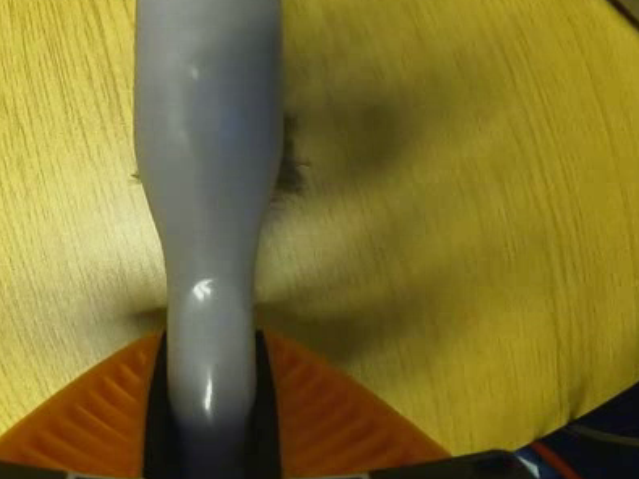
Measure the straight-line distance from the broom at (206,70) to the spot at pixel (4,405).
approximately 0.149 meters
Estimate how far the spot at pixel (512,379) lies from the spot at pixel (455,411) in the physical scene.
approximately 0.026 meters
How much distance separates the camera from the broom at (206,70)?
approximately 0.102 meters
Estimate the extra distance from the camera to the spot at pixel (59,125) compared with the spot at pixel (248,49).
approximately 0.037 meters
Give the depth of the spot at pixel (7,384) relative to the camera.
approximately 0.151 meters
